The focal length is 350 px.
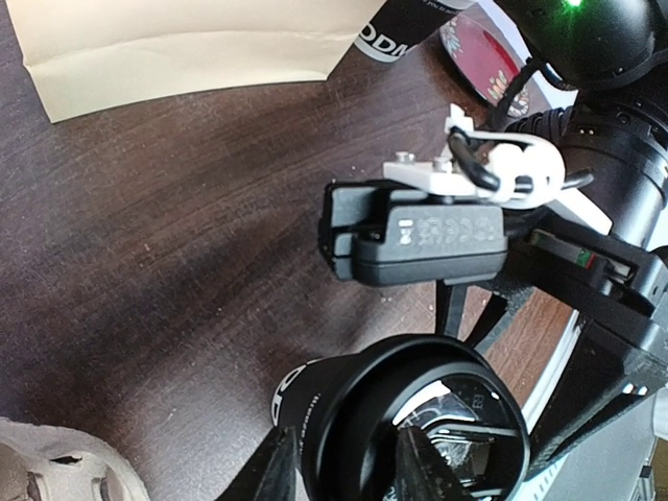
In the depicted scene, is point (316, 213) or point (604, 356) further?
point (316, 213)

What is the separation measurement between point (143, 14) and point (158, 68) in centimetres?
4.8

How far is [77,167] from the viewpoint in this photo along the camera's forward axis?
165 millimetres

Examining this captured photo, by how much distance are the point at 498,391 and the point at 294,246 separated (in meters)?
0.151

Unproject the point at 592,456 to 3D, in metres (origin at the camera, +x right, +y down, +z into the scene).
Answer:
(0.347, 0.272, 0.352)

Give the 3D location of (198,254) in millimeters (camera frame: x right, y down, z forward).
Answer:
(-84, -4, 193)

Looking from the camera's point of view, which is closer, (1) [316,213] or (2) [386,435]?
(2) [386,435]

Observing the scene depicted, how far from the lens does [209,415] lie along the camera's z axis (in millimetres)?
177

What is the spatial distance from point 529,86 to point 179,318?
1.789 feet

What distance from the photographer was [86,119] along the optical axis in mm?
170

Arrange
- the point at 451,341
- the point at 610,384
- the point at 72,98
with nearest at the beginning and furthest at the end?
the point at 610,384, the point at 451,341, the point at 72,98

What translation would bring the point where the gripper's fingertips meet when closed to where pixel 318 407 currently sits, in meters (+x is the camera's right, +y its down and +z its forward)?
(-0.009, -0.007, 0.011)

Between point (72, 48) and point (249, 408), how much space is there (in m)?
0.221

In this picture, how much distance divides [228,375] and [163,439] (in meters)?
0.055

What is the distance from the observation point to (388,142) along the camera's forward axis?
10.87 inches

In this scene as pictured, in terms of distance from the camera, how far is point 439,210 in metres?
0.085

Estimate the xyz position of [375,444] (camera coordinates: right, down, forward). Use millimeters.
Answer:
(9, 51, 89)

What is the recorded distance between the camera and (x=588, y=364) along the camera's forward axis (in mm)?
93

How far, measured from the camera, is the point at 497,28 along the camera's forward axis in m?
0.447

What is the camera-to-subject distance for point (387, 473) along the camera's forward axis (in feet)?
0.294

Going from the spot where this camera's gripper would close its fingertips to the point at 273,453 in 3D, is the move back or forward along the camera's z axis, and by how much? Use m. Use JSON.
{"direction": "back", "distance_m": 0.018}

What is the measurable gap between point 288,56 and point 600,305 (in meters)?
0.239

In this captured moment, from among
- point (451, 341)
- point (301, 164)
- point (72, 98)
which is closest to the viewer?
point (451, 341)

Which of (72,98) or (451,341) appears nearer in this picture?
(451,341)

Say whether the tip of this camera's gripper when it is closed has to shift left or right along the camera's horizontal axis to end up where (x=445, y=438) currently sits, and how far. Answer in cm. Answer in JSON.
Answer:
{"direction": "right", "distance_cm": 3.2}

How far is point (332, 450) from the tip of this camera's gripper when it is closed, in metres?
0.006

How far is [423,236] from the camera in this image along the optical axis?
0.086 metres
